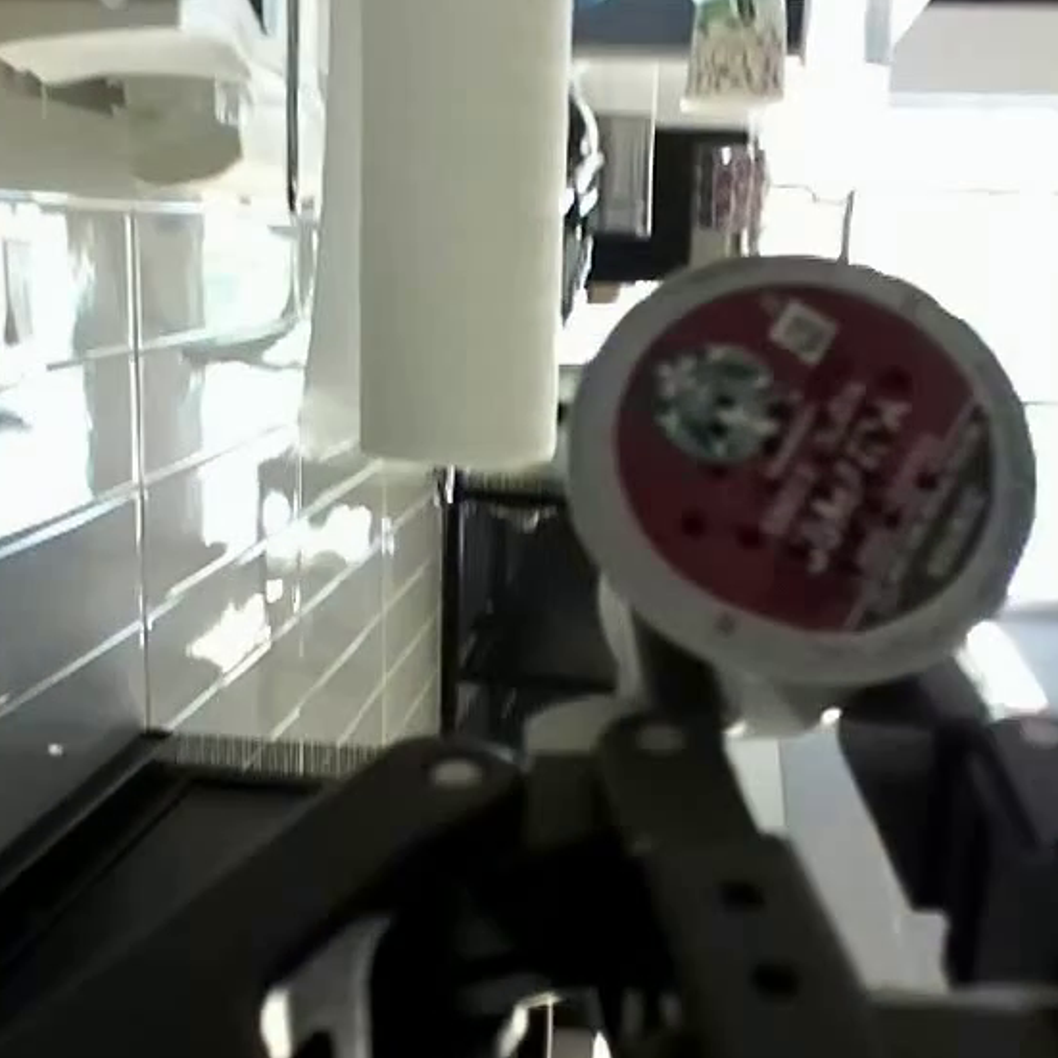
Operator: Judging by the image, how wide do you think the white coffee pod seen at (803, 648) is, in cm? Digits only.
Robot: 4.5
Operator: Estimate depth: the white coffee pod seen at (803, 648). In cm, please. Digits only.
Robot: 13.4
